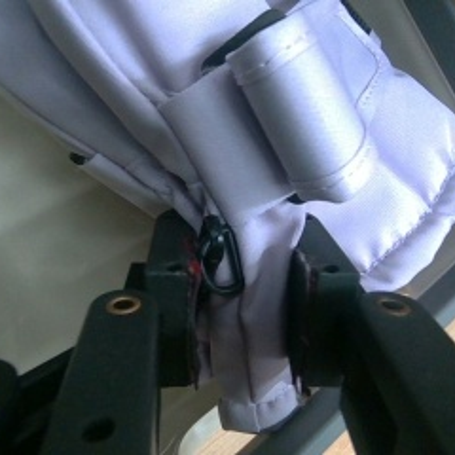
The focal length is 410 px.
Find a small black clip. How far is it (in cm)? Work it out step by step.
Location: (217, 237)
Edge pixels: (209, 216), (227, 294)
Size in the image = √((227 - 209)² + (294 - 216)²) = 80 px
Actual size ≈ 1.6 cm
Distance = focal length · actual size / size in the image = 410 · 1.6 / 80 = 8.2 cm
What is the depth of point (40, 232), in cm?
15.5
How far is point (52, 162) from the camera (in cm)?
16.0
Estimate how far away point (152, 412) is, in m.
0.052
